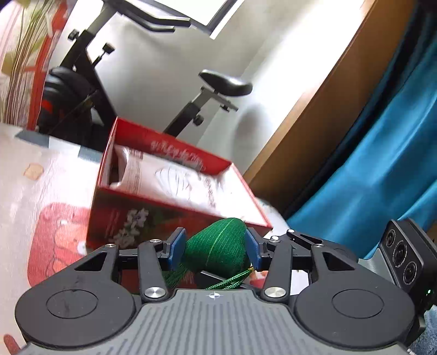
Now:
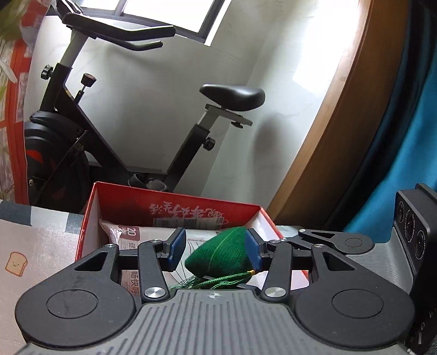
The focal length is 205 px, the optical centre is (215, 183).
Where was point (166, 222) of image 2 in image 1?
[160, 156]
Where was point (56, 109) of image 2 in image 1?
[74, 68]
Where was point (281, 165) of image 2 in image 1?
[256, 146]
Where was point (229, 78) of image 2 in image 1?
[225, 68]
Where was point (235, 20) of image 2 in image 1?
[241, 20]
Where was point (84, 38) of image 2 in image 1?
[112, 12]
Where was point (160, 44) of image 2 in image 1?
[173, 29]
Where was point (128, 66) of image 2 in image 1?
[141, 43]
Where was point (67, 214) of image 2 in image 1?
[79, 146]
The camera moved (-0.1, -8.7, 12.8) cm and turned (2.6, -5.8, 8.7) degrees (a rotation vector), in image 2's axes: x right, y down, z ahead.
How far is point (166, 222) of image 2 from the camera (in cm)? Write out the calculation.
Match in image 1: (160, 156)
Lens distortion: small
With the camera's turn undone = (160, 156) rotated by (-2.6, 5.8, -8.7) degrees = (179, 173)
Shift in y = 173 - 222 = -49 px
Pixels from centre = 173 - 183 = -10 px
Depth = (focal length * move down - pixels from centre * move ahead) / shift = (205 * (-8.7) - (-10) * 12.8) / (-49) = (-1783.5 - (-128)) / (-49) = -1655.5 / (-49) = 33.8 cm
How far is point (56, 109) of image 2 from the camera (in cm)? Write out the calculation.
Match in image 1: (74, 68)
Lens distortion: too large to triangulate
Estimated depth: about 54.5 cm
